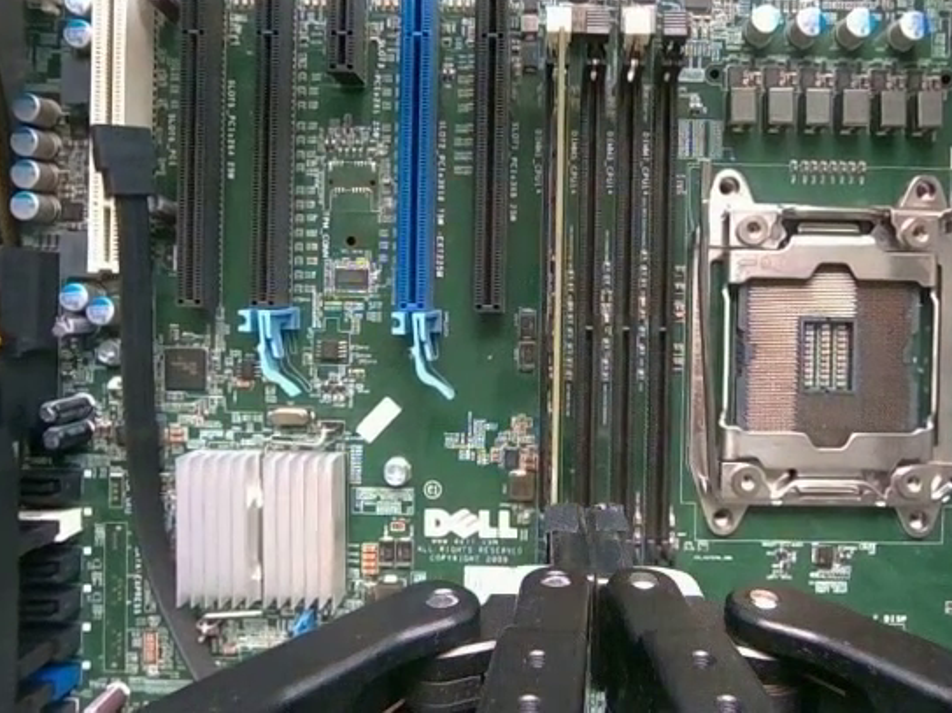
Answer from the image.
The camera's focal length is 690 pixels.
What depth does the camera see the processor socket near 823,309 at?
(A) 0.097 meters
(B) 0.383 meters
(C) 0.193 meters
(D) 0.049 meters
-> C
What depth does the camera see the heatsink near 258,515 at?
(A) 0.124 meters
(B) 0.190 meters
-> B
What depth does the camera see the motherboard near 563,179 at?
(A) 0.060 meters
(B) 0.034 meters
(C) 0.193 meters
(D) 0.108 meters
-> C
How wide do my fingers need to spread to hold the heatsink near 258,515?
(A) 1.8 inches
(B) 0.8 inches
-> A
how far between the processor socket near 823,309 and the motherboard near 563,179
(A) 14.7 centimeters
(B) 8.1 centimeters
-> B
